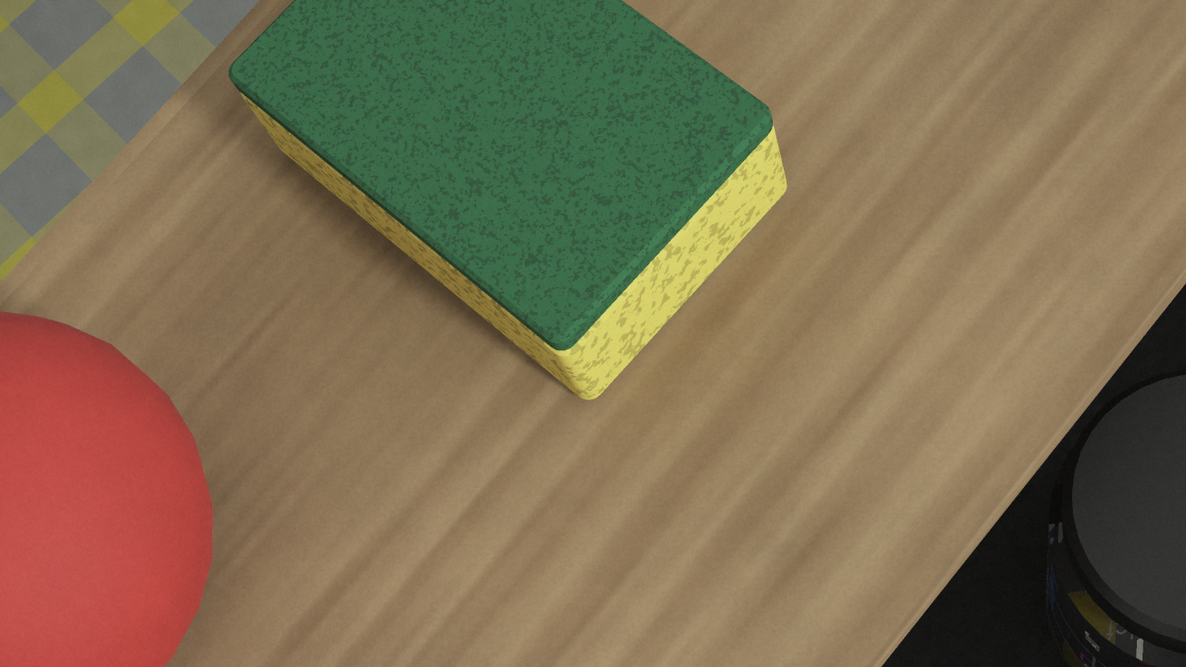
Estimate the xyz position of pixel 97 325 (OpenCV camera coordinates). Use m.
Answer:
(-0.106, -0.002, 0.466)

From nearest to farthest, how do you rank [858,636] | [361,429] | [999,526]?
[858,636] → [361,429] → [999,526]

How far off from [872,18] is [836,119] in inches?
0.97

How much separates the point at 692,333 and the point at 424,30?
81 millimetres

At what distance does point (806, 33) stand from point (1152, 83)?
7.2cm

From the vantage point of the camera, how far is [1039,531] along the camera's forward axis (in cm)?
56.7

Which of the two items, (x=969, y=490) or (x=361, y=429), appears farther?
(x=361, y=429)

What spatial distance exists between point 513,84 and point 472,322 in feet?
0.172

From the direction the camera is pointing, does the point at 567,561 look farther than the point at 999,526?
No

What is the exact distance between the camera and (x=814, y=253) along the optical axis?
0.442 metres

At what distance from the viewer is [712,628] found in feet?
1.369

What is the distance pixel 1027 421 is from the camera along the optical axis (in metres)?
0.421

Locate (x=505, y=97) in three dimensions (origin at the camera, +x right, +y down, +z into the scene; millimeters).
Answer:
(-17, -46, 428)

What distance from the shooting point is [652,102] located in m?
0.421

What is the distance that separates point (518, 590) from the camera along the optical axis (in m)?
0.427

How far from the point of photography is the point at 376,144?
42.9 cm

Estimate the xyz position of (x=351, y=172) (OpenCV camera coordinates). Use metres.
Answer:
(-0.047, -0.032, 0.428)

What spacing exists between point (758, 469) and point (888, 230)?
56 millimetres

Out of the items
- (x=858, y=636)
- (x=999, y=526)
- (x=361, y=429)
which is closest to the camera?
(x=858, y=636)

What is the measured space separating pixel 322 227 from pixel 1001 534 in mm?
208

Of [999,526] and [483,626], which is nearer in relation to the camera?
[483,626]

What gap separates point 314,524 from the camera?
440 mm

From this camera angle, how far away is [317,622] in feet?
1.418
